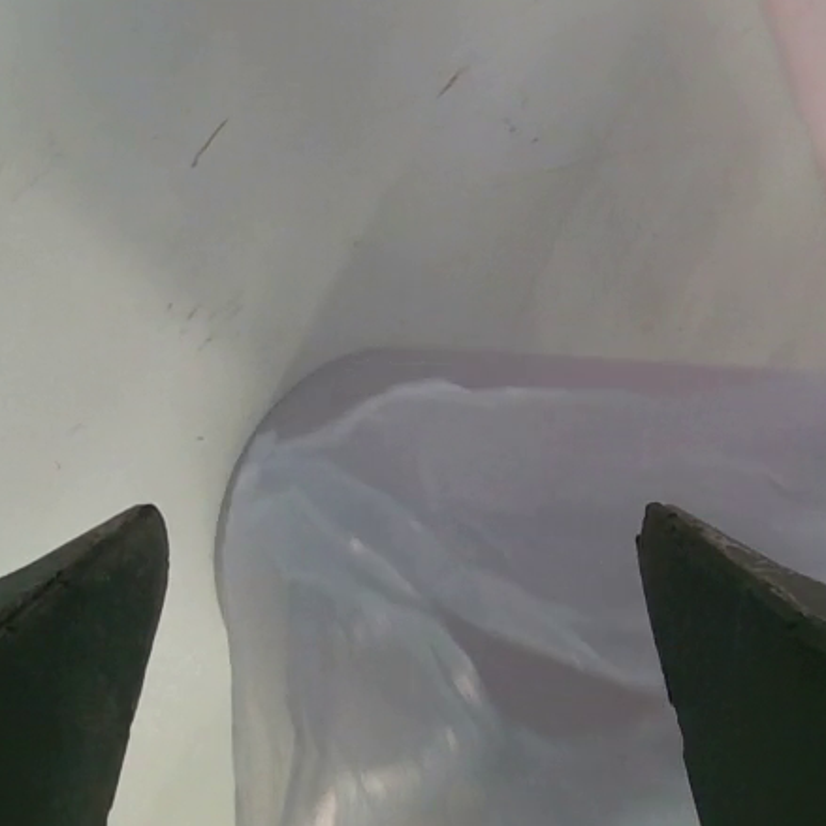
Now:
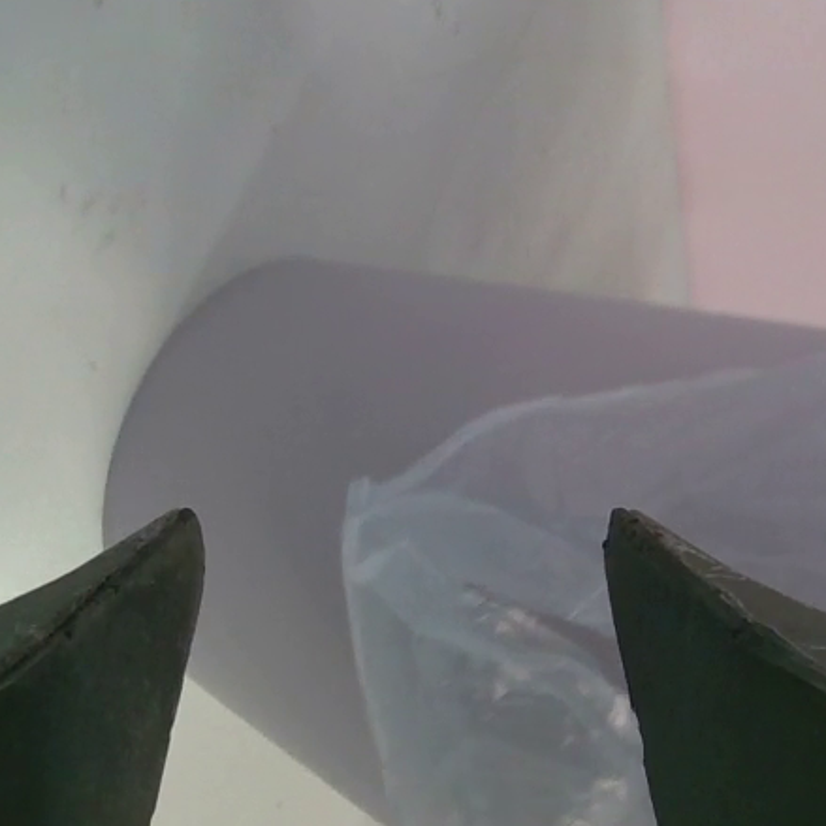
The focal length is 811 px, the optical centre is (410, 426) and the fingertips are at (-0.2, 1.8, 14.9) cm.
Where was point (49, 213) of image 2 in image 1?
[160, 323]
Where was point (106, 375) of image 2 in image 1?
[211, 447]
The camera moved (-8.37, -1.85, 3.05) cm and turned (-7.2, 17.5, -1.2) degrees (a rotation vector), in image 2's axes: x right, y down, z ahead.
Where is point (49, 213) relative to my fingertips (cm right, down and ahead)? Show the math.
Same point in image 1: (160, 323)
Lens distortion: small
With the camera's turn undone = (160, 323) rotated by (7.2, -17.5, 1.2) degrees = (-159, 181)
Shift in x = -159 - 49 = -208 px
Pixels from centre = -159 - 410 = -569 px
Depth = (focal length * move right - pixels from centre * move ahead) / shift = (811 * (-8.37) - (-569) * 3.05) / (-208) = (-6788.07 - (-1735.45)) / (-208) = -5052.62 / (-208) = 24.3 cm
Right of the camera = (x - centre x) * depth / focal length = (49 - 410) * 24.3 / 811 = -10.8 cm
Down from the camera = (y - centre y) * depth / focal length = (213 - 426) * 24.3 / 811 = -6.4 cm
Offset = (right, down, depth) - fingertips = (-10.8, -6.4, 24.3) - (-0.2, 1.8, 14.9) = (-10.6, -8.2, 9.4) cm
Is that point where the fingertips would close? no
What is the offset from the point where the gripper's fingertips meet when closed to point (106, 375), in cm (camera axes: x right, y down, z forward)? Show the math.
Same point in image 1: (211, 447)
Lens distortion: small
With the camera's turn undone = (211, 447) rotated by (7.2, -17.5, 1.2) degrees = (-84, 332)
Shift in x = -84 - 106 = -190 px
Pixels from centre = -84 - 410 = -494 px
Depth = (focal length * move right - pixels from centre * move ahead) / shift = (811 * (-8.37) - (-494) * 3.05) / (-190) = (-6788.07 - (-1506.7)) / (-190) = -5281.37 / (-190) = 27.8 cm
Right of the camera = (x - centre x) * depth / focal length = (106 - 410) * 27.8 / 811 = -10.4 cm
Down from the camera = (y - centre y) * depth / focal length = (375 - 426) * 27.8 / 811 = -1.7 cm
Offset = (right, down, depth) - fingertips = (-10.4, -1.7, 27.8) - (-0.2, 1.8, 14.9) = (-10.2, -3.5, 12.9) cm
Is that point where the fingertips would close? no
